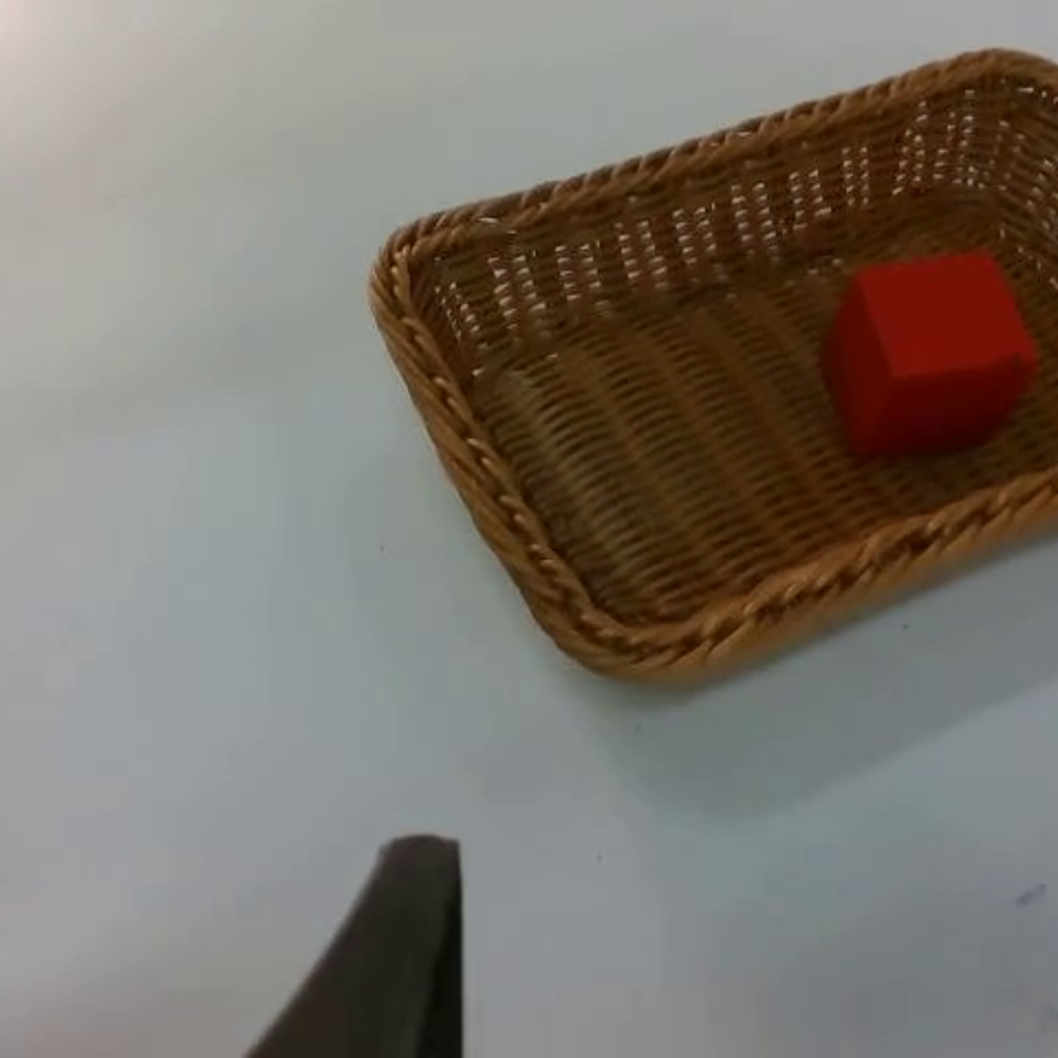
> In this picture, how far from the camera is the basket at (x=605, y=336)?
Approximately 51.0 centimeters.
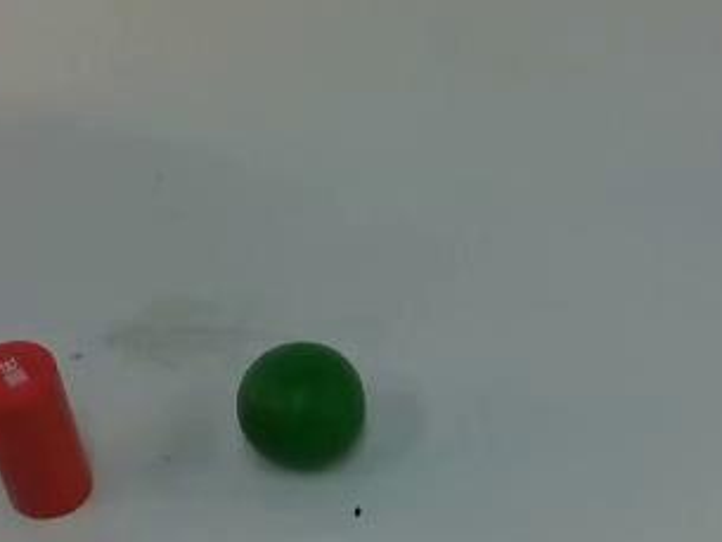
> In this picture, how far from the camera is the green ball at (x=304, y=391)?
Approximately 48.7 centimeters.
